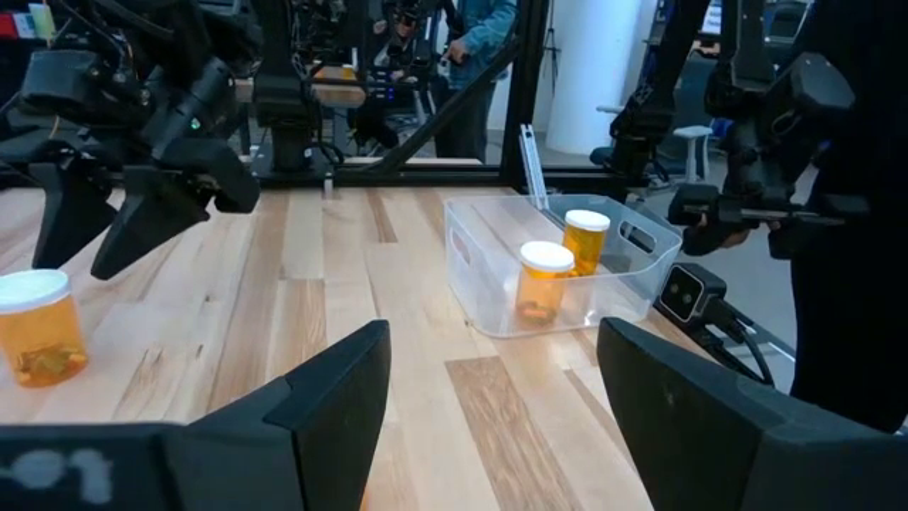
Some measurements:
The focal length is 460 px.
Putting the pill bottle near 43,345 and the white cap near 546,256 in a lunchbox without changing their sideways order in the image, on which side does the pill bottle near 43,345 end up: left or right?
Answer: left
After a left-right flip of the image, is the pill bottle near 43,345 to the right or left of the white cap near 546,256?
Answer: right
